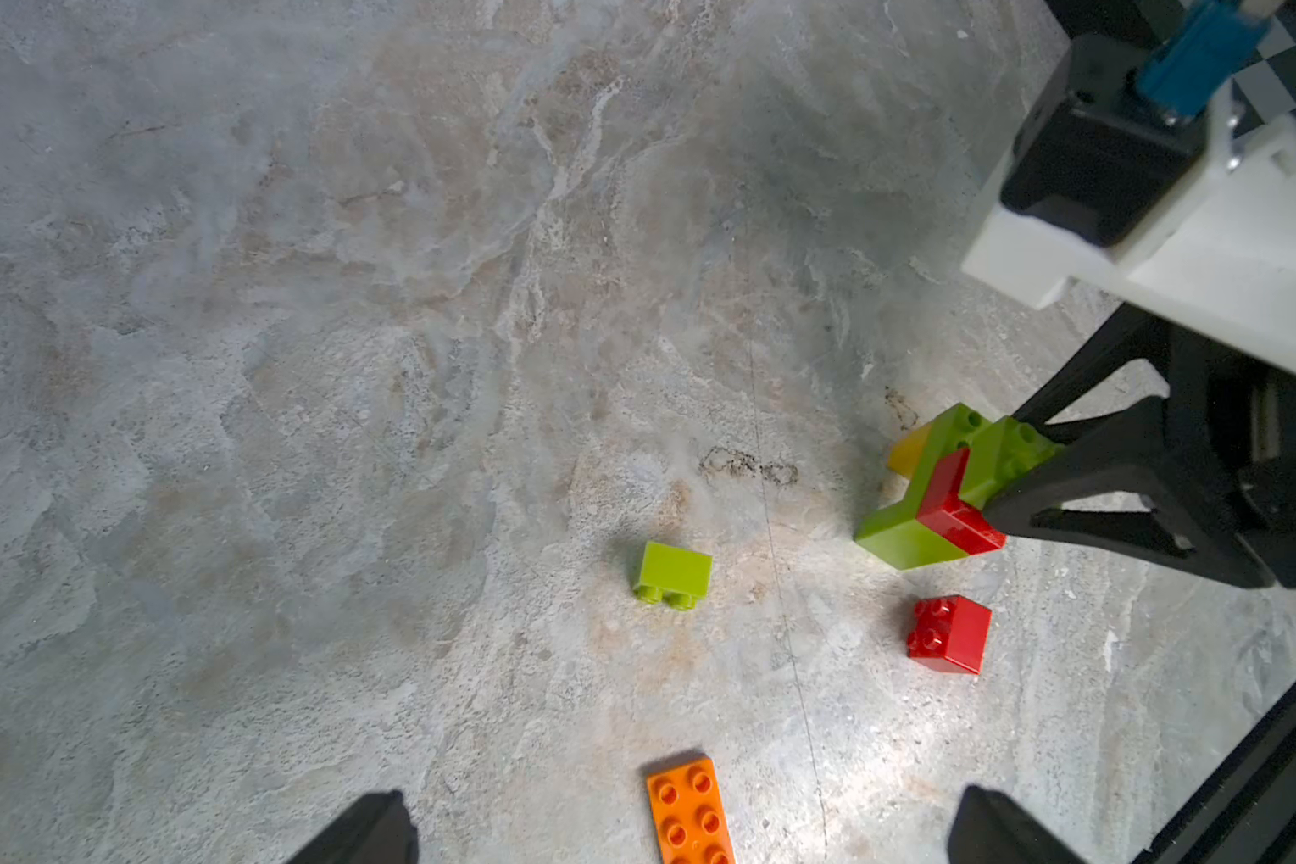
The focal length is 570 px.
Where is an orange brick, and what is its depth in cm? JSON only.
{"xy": [685, 797], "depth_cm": 26.0}
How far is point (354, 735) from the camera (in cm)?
24.9
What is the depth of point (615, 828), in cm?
26.1
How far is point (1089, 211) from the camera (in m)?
0.143
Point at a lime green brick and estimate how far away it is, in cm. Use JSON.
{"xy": [674, 575], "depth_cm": 25.9}
